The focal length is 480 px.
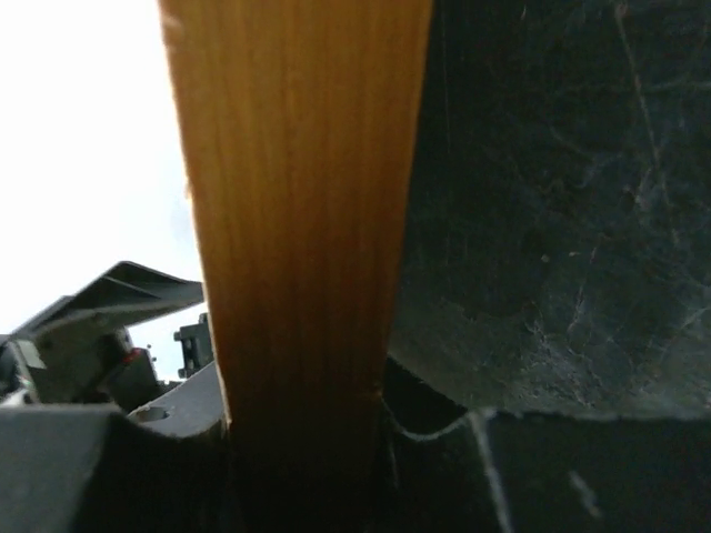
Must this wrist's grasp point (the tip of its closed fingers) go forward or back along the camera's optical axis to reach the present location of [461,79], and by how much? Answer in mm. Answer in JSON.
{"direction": "forward", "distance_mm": 36}

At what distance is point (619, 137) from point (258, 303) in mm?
102

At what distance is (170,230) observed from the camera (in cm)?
84.6

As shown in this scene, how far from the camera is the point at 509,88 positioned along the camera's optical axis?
16.0cm

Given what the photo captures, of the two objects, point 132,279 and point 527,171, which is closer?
point 527,171

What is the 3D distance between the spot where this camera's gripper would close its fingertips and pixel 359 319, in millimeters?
79

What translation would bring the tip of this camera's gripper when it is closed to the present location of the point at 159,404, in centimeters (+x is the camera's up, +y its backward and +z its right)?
(-0.8, 6.3, -2.1)

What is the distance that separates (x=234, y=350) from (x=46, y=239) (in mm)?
878

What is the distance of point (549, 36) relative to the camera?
140 mm

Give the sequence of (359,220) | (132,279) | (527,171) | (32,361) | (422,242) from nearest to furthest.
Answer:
(359,220)
(527,171)
(422,242)
(32,361)
(132,279)

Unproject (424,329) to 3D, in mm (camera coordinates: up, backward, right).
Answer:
(-32, -250, 35)

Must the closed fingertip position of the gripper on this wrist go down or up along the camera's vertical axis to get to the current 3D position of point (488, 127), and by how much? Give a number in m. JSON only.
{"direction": "up", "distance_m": 0.066}

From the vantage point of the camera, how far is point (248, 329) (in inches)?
2.72

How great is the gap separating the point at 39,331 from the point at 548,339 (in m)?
0.272

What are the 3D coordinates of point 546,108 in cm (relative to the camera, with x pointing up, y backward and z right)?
(4.6, -14.5, 5.5)

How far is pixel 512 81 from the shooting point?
0.157 meters

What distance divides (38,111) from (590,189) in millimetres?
802

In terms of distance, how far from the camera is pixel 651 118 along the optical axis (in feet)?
0.373

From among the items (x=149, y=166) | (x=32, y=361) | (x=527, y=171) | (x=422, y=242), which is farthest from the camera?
(x=149, y=166)

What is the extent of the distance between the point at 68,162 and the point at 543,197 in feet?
2.602

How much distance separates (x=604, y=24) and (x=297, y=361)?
11.2cm

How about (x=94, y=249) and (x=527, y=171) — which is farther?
(x=94, y=249)

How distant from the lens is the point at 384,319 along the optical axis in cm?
7.2

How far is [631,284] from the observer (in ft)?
0.411

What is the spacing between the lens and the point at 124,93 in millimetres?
710

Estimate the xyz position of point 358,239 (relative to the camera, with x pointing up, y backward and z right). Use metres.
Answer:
(0.004, -0.064, 0.000)

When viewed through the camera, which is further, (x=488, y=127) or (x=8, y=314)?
(x=8, y=314)
